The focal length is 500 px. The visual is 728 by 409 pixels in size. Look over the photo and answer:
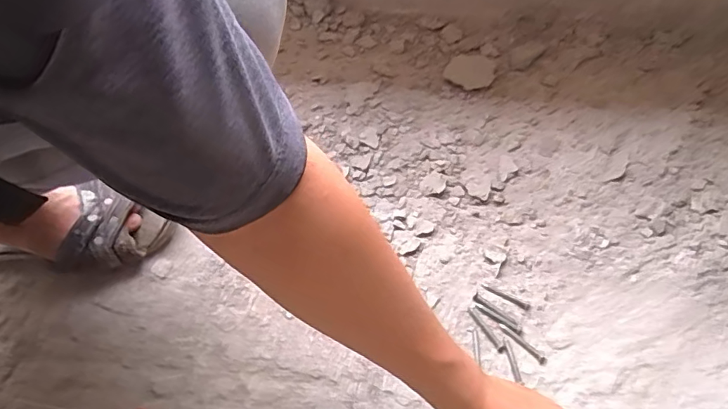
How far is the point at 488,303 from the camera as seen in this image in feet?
1.666

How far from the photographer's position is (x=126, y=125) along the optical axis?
189 millimetres

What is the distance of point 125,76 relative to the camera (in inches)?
7.16

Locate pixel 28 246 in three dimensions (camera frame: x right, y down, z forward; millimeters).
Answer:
(-342, 43, 510)

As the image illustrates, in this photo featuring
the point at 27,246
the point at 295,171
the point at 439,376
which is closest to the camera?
the point at 295,171

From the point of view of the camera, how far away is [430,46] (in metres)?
0.666

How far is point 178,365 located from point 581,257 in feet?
1.394

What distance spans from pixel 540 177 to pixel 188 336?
0.417m

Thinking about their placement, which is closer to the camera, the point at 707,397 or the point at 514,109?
the point at 707,397

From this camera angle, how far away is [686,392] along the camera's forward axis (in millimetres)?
457

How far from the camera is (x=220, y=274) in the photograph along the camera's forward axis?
21.11 inches

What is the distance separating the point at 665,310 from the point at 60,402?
0.599 meters

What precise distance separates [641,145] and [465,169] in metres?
0.198

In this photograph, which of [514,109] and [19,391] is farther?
[514,109]

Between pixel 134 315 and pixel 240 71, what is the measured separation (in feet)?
1.301

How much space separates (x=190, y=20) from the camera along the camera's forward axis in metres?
0.196

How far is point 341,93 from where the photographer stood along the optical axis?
65.0cm

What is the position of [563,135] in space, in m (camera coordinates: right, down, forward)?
(0.235, -0.082, 0.591)

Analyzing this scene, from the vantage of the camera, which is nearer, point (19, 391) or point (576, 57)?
point (19, 391)

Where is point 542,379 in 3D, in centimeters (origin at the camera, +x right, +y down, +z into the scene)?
(16.9, 16.5, 47.2)

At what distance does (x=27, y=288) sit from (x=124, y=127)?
45.7 cm

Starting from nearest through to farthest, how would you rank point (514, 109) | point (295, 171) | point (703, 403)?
point (295, 171)
point (703, 403)
point (514, 109)

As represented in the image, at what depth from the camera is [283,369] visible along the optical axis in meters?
0.488
